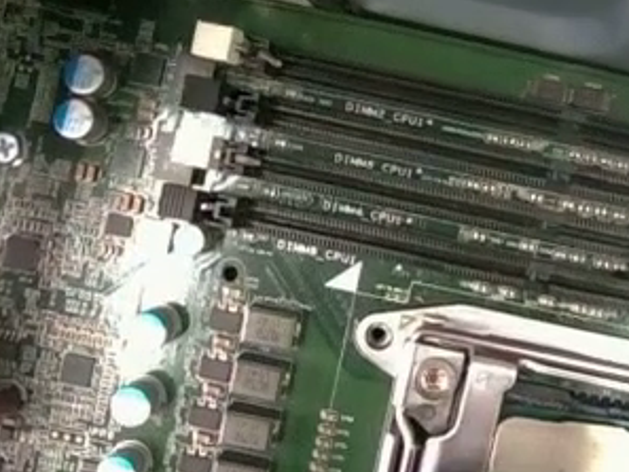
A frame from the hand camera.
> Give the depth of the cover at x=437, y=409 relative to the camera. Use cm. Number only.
16.8
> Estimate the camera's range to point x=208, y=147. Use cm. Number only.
15.5
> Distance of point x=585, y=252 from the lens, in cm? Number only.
16.6
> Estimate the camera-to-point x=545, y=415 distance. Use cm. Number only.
16.4
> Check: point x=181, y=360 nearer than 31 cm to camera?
Yes.
